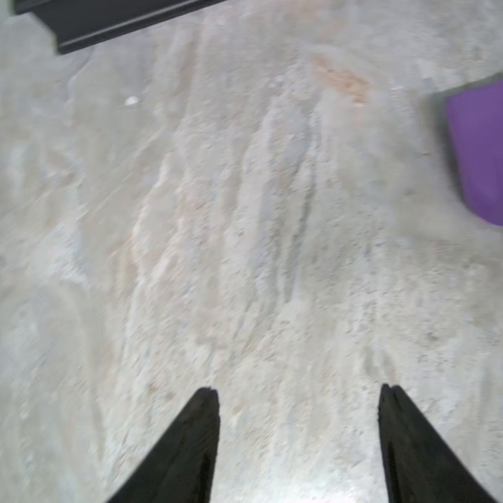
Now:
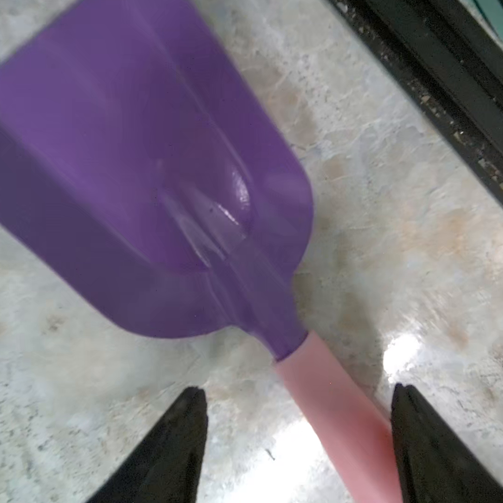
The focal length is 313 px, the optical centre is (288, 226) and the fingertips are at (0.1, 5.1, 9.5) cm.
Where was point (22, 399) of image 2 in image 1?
[379, 218]
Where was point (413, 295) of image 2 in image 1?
out of view
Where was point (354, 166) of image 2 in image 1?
out of view
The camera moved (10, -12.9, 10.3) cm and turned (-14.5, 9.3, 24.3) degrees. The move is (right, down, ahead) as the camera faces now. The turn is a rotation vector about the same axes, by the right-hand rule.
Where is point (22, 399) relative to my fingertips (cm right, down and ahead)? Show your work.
Match in image 1: (379, 218)
Lens distortion: small
With the camera's turn undone = (379, 218) rotated by (14.5, -9.3, -24.3) degrees = (302, 113)
Parallax in y = 113 − 399 = -286 px
Pixels from centre = 113 − 226 = -113 px
Depth = (focal length × move down − pixels from centre × move ahead) / parallax = (313 × (-12.9) − (-113) × 10.3) / (-286) = (-4037.7 − (-1163.9)) / (-286) = -2873.8 / (-286) = 10.0 cm
Right of the camera ≈ -8.5 cm
Down from the camera ≈ 5.1 cm
From the fingertips = (right, down, depth) − fingertips = (-8.5, 5.1, 10.0) − (0.1, 5.1, 9.5) = (-8.6, 0.0, 0.5) cm
Between the fingers? no
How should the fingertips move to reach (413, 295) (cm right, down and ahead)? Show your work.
Match in image 1: out of view, so can't triangulate
Depth ≈ 10.8 cm
Right of the camera ≈ 4.3 cm
Down from the camera ≈ 2.2 cm
From the fingertips = (right, down, depth) − fingertips = (4.3, 2.2, 10.8) − (0.1, 5.1, 9.5) = (4.2, -2.9, 1.3) cm
Between the fingers? no
